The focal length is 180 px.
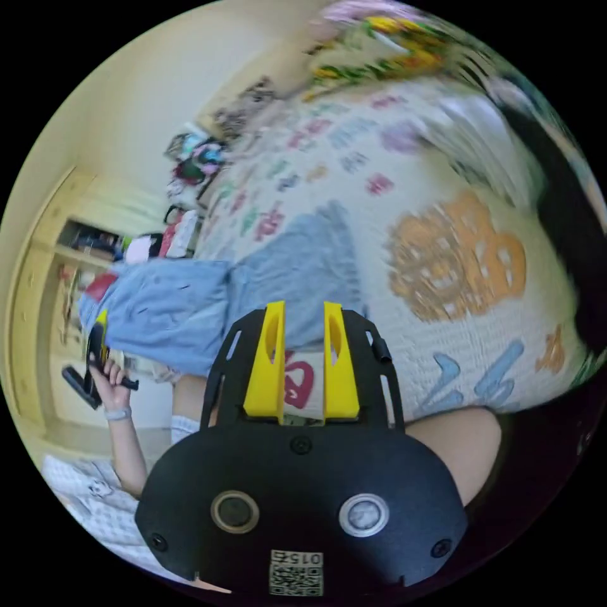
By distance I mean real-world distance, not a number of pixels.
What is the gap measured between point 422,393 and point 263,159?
0.976 meters

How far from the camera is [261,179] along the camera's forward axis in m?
0.569

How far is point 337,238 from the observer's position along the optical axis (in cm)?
28.6

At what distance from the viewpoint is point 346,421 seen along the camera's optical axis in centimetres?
5.7

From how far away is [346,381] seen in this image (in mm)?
69

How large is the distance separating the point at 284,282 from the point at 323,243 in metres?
0.107

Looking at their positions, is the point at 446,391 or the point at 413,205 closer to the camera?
the point at 446,391

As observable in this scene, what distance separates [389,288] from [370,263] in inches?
1.83

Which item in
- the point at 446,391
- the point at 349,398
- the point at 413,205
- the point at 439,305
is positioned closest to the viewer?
the point at 349,398

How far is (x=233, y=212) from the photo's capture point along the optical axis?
2.175 feet

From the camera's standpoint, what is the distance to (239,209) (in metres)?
0.624

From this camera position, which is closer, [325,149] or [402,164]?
[402,164]

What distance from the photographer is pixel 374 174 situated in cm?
25.9

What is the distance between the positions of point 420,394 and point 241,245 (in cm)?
55.6

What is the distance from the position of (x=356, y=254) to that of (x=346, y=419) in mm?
244

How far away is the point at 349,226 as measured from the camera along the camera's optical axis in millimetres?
276

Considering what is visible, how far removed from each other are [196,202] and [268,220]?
80.61 inches

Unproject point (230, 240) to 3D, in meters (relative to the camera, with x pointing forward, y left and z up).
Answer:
(0.590, 0.261, 0.243)

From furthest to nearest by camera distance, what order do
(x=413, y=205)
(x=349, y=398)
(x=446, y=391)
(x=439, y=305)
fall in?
(x=413, y=205)
(x=439, y=305)
(x=446, y=391)
(x=349, y=398)

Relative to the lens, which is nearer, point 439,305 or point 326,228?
point 439,305

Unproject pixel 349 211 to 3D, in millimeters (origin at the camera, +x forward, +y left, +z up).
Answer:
(280, -84, 168)

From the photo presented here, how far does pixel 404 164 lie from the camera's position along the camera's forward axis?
0.221m

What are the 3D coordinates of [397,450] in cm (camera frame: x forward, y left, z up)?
(4.1, -3.0, -4.5)
